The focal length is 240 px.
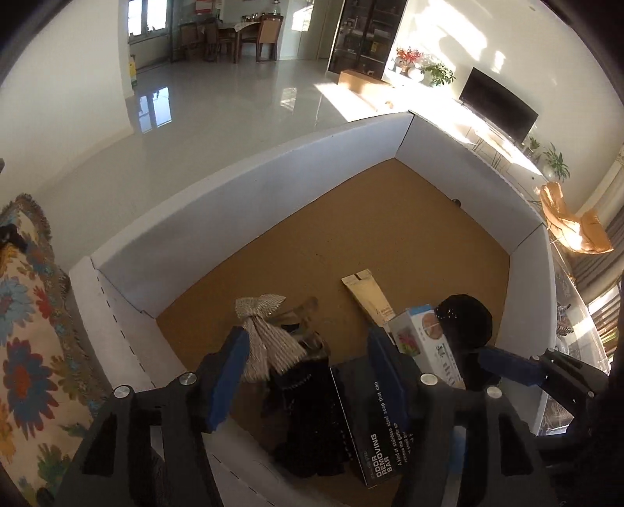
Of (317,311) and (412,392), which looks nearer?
(412,392)

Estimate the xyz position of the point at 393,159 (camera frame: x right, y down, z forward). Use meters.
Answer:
(0.152, -0.192, 0.365)

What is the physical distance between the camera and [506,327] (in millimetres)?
218

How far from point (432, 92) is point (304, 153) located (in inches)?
112.86

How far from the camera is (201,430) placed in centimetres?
6.1

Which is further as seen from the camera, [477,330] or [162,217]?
[477,330]

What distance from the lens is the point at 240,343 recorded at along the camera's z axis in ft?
0.345

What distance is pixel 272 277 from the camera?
0.714ft

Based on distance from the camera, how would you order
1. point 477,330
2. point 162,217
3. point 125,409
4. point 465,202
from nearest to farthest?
point 125,409 < point 162,217 < point 477,330 < point 465,202

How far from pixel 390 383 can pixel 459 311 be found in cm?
15.8

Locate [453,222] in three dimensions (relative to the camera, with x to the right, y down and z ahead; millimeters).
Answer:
(225, -73, 309)

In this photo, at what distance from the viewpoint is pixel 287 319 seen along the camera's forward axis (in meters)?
0.194

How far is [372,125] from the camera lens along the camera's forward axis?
9.99 inches

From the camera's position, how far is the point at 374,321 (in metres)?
0.206

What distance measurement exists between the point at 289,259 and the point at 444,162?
1.035 ft

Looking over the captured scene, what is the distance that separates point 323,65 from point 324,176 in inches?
153.87

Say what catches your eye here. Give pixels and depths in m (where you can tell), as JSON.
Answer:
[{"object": "cork floor", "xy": [390, 233], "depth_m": 0.269}, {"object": "white-walled bin", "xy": [233, 218]}, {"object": "floral cushion", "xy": [27, 332]}, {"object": "striped beige bow", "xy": [265, 335], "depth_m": 0.163}, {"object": "black beaded cloth", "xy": [307, 421], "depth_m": 0.142}]

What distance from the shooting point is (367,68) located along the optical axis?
212.1cm
